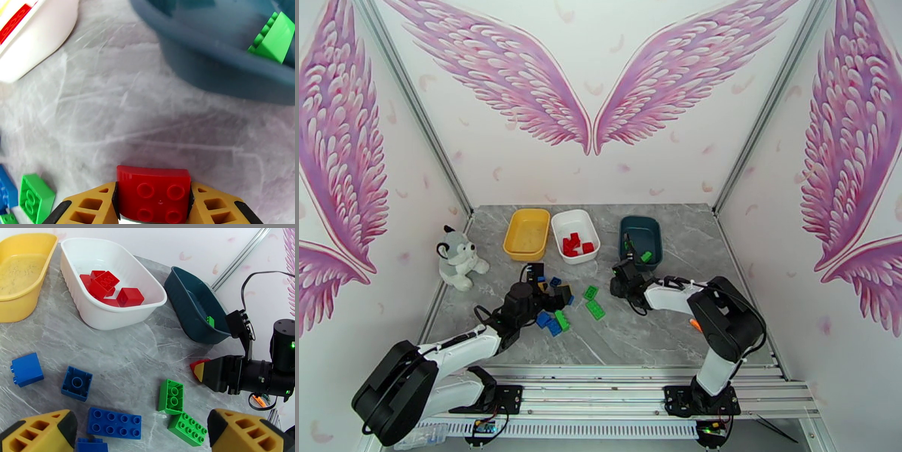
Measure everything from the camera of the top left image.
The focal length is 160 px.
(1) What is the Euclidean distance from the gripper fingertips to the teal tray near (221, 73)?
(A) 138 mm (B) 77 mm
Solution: B
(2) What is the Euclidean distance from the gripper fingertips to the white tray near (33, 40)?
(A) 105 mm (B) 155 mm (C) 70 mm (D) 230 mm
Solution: B
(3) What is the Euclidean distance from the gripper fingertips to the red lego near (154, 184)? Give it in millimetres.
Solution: 14 mm
